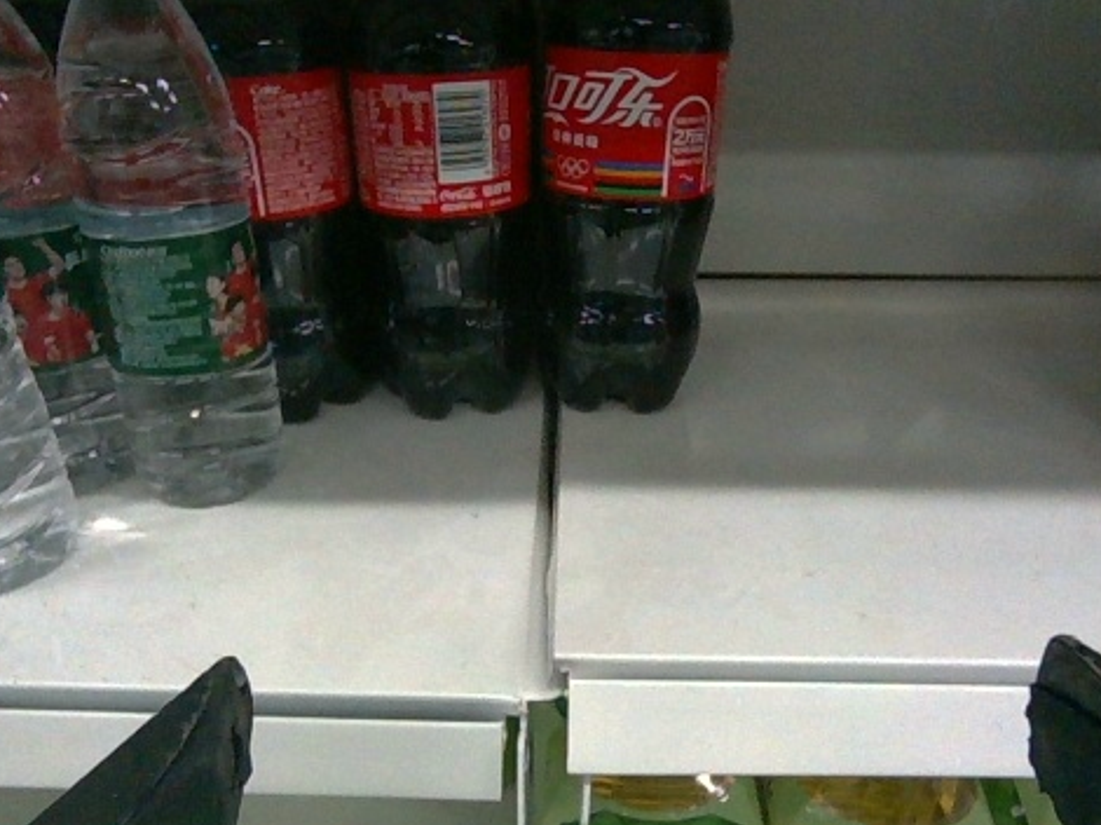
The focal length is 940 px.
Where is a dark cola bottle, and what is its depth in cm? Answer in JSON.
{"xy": [640, 15], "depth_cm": 36.4}
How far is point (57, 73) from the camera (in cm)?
32.5
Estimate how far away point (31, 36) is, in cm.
33.8
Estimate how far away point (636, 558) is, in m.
0.348
